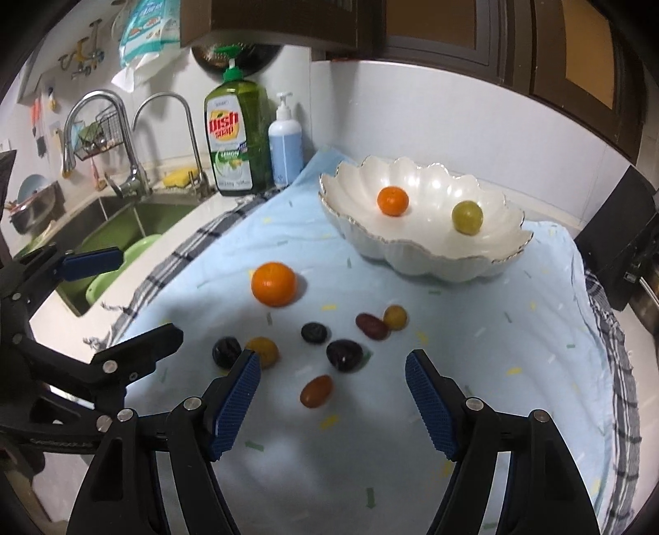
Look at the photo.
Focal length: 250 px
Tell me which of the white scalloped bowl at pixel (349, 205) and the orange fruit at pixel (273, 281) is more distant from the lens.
That would be the white scalloped bowl.
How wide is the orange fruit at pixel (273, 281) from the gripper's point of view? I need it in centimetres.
4cm or so.
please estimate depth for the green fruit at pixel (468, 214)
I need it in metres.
That's 0.31m.
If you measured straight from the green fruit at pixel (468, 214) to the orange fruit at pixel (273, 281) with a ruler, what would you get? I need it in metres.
Somewhere around 0.27m.
